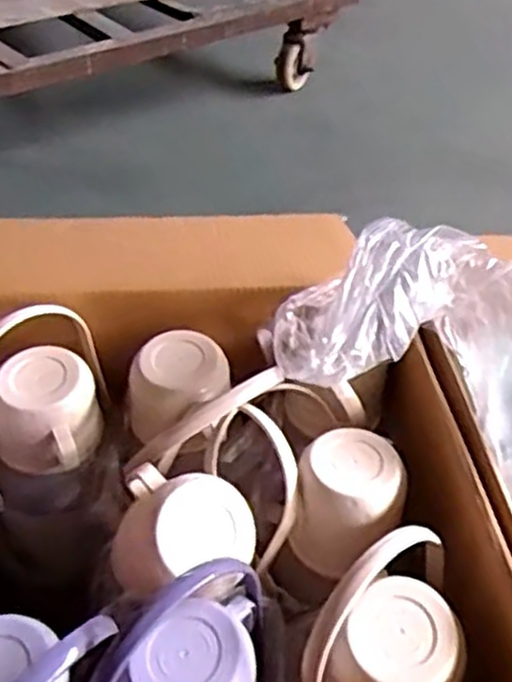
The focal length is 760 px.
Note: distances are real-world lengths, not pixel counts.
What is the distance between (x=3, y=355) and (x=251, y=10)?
4.417ft

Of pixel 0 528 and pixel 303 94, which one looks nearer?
pixel 0 528

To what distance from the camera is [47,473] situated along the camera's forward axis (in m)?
0.754

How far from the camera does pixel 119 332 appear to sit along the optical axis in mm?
812

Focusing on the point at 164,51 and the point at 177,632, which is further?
the point at 164,51

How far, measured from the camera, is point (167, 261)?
0.938m

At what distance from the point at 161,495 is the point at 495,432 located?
0.296 metres

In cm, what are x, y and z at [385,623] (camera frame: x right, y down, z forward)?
(9.3, 20.0, 56.2)

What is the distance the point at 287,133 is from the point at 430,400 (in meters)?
1.514

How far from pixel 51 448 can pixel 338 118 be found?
4.922 feet

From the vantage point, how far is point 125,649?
0.509 meters

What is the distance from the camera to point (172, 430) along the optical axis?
0.682 m

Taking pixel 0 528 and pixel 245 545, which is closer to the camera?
pixel 245 545

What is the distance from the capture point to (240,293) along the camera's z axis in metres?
0.793

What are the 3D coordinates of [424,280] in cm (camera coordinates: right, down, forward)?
(14.8, -5.3, 65.7)

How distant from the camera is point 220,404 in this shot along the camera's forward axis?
683 mm

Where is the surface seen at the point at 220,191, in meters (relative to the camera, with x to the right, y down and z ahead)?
(-0.096, -0.406, 2.023)

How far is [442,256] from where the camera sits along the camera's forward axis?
0.661 meters

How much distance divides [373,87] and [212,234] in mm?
1194

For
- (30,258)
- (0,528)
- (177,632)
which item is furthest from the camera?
(30,258)

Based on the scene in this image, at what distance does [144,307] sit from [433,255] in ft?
1.003

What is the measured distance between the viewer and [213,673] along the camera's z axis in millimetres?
541

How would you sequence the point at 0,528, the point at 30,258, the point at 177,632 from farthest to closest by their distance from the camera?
1. the point at 30,258
2. the point at 0,528
3. the point at 177,632
